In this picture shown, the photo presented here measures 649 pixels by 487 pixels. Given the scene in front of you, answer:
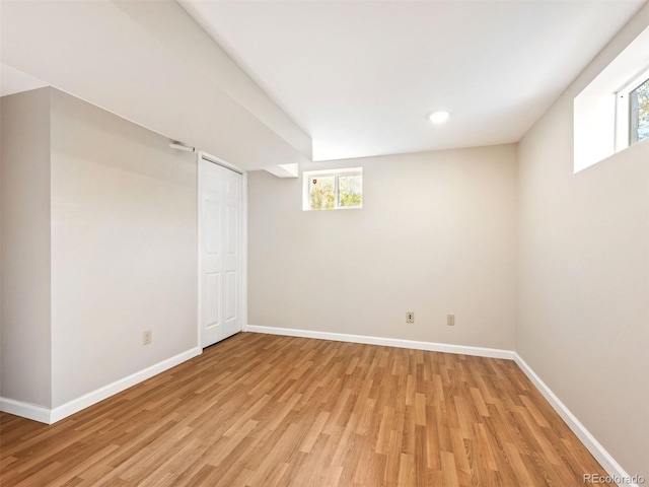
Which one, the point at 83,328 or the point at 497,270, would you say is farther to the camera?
the point at 497,270

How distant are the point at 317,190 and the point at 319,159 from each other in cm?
42

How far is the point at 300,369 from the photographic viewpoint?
287 centimetres

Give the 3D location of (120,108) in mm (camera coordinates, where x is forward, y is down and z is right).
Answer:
(1875, -889, -1342)

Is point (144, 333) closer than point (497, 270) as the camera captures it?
Yes

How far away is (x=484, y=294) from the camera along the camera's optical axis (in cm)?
326

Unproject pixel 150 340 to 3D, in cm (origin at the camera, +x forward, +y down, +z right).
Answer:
(267, 91, -163)

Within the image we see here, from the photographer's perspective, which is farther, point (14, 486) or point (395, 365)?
point (395, 365)

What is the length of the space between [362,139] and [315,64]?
1.34 metres

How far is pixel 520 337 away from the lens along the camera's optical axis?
298 cm

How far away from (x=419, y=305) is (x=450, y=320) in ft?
1.24

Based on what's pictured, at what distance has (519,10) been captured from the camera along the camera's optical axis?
1348 millimetres

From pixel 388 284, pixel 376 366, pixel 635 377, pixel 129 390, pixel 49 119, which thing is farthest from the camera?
pixel 388 284

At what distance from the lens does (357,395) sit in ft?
7.78

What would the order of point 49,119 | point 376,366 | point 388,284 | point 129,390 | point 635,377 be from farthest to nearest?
point 388,284 > point 376,366 > point 129,390 > point 49,119 > point 635,377

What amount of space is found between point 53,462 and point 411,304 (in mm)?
3228

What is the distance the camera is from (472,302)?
10.8ft

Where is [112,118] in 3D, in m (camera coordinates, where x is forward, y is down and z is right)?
(2.31, -1.01, -1.72)

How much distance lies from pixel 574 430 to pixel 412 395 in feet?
3.39

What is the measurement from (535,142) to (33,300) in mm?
4216

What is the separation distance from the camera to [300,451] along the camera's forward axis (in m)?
1.70

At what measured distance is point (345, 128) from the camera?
2758mm

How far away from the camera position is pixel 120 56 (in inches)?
52.9
